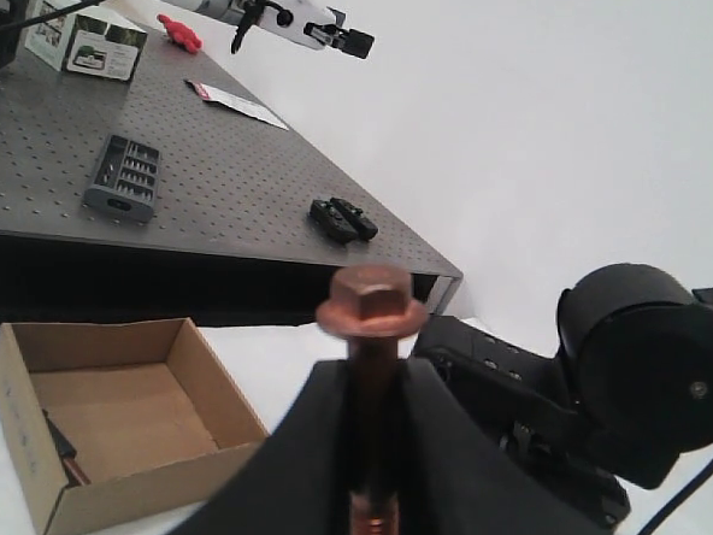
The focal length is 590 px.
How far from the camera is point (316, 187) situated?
1020 mm

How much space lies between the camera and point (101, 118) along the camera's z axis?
2.695ft

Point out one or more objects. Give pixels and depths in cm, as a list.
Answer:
- copper bolt [365,339]: 9.3 cm

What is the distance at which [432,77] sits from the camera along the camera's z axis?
1.031m

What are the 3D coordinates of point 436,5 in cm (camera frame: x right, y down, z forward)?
(14.1, -46.1, 103.0)

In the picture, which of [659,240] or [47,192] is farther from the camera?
[659,240]

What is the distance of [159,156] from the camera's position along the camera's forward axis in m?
0.748

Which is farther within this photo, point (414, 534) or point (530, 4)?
point (530, 4)

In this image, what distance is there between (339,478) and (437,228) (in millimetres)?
948

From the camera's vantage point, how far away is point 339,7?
1226 millimetres

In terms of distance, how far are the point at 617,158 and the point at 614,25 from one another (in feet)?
0.601

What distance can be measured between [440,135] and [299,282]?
42.9cm

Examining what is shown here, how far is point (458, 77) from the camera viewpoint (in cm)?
99.2

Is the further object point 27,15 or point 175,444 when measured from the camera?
point 27,15

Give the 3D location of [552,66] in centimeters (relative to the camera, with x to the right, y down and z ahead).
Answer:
(28.9, -29.7, 86.8)

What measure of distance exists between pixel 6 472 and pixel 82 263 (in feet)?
0.724

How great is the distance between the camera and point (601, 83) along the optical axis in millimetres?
815

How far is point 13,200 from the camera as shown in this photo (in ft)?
1.794
